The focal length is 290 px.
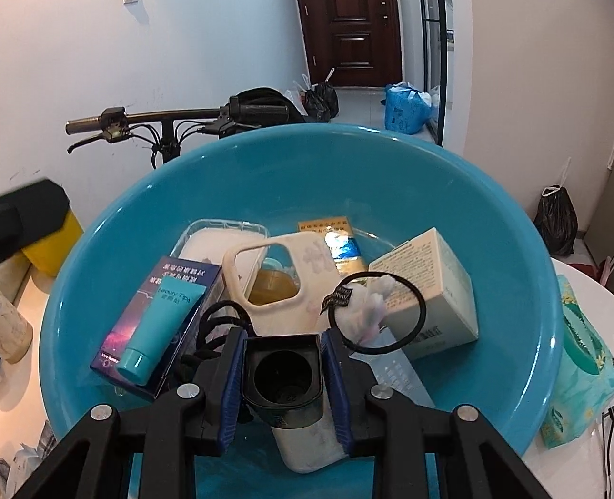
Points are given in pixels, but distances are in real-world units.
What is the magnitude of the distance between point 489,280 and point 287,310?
13.8cm

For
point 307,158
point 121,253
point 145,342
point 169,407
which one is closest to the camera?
point 169,407

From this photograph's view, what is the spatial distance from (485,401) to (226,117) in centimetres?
57.4

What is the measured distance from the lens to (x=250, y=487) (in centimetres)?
11.5

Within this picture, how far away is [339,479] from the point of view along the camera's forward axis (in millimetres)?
118

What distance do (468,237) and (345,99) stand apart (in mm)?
3308

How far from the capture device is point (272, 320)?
16.4 cm

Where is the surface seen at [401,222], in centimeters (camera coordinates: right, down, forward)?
(8.8, -2.6, 26.4)

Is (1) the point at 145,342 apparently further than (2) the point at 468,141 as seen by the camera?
No

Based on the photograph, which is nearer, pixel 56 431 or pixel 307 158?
pixel 56 431

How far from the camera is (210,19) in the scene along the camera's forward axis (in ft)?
3.911

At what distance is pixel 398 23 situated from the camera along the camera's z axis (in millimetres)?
2629

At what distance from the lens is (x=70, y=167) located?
64.3 cm

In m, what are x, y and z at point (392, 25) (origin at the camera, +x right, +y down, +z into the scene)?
(1.105, -2.702, 2.665)

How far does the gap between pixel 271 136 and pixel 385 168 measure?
11.9 cm

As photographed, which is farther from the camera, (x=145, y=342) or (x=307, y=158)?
(x=307, y=158)

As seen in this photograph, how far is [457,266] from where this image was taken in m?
0.181

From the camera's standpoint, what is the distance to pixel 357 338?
0.144 metres

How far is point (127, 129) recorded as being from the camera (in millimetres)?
468

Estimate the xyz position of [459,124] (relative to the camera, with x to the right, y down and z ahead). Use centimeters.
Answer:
(72.4, -58.2, 114.9)

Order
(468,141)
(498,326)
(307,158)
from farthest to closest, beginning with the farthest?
1. (468,141)
2. (307,158)
3. (498,326)

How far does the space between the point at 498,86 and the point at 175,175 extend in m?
1.273

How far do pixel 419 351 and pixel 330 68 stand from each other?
3.905 metres
